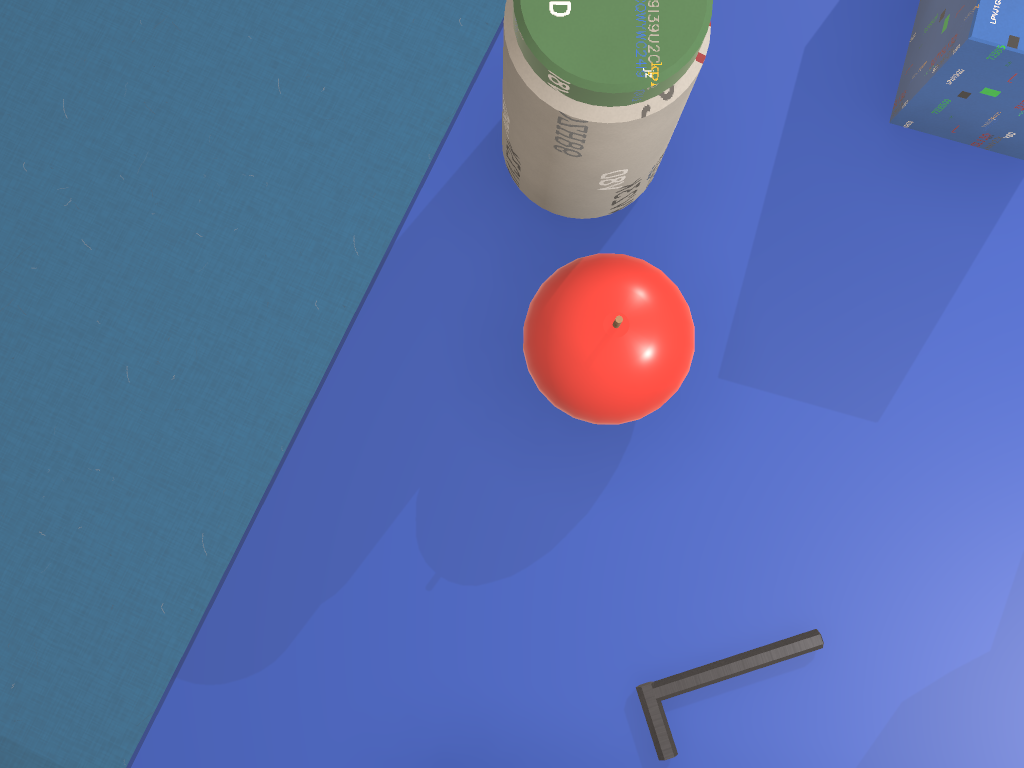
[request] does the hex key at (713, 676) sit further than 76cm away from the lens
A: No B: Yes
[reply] A
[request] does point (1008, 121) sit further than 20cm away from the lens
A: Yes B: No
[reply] A
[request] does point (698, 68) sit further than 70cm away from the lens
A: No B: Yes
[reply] A
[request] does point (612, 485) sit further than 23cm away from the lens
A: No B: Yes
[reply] B
